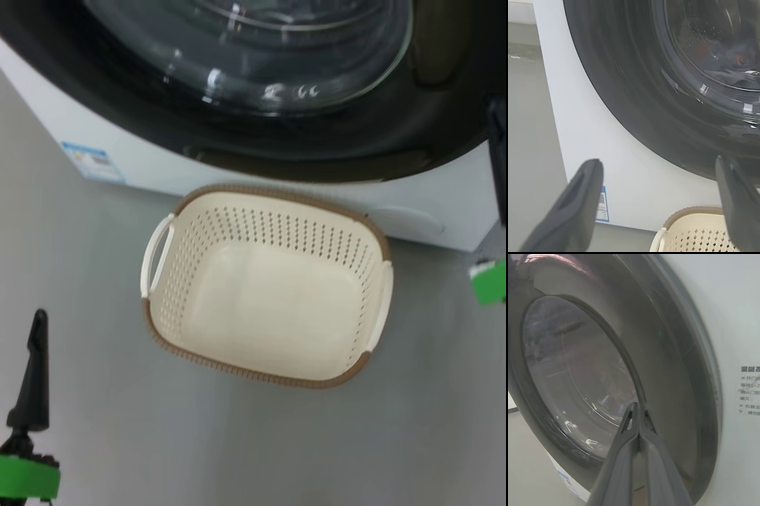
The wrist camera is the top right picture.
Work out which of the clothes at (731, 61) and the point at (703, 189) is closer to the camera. Should be the clothes at (731, 61).
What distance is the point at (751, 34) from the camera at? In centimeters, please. Looks like 34.4 cm.
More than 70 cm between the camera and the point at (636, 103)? no
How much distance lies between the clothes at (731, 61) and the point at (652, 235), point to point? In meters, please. ~0.409 m
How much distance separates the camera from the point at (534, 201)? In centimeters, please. Looks like 70.8 cm.
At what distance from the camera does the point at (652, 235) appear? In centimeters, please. Approximately 61.1 cm.
